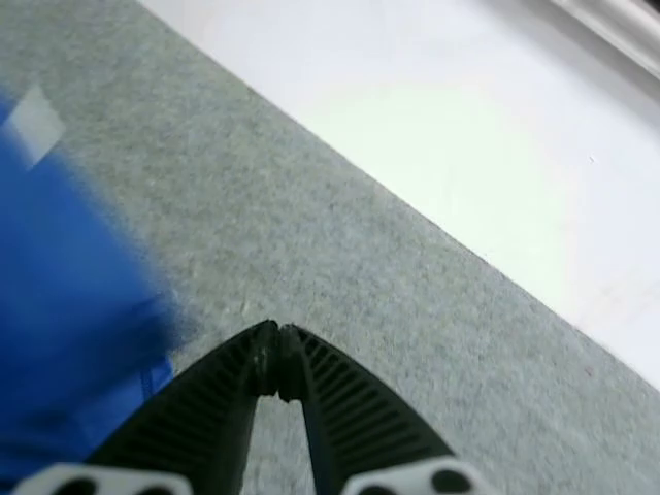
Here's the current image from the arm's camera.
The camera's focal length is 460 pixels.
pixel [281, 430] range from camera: 30.8 cm
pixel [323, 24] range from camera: 50.7 cm
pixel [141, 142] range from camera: 40.9 cm
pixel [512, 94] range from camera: 48.2 cm
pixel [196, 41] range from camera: 54.8 cm
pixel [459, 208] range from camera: 54.2 cm
